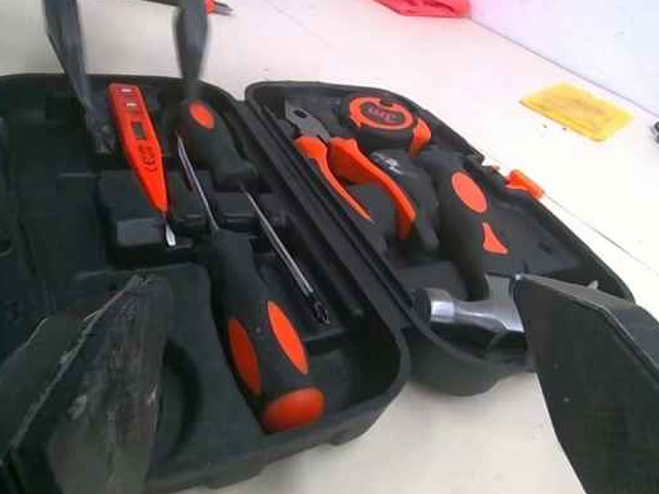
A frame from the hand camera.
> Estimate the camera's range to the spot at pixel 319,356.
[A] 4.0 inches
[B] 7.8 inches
[B]
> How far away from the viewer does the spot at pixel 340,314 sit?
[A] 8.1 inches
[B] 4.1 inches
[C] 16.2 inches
[A]
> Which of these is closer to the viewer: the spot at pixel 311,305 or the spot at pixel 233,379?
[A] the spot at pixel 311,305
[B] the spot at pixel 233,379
[B]
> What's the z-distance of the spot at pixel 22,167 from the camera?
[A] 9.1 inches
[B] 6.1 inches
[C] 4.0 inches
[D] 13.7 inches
[A]
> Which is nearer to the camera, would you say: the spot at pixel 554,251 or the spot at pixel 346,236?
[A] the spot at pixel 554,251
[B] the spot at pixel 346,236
[B]
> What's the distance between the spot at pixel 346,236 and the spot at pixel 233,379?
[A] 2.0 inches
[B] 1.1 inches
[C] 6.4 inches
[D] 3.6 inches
[D]
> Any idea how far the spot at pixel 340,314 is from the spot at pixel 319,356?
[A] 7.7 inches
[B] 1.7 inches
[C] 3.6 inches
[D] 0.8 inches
[D]
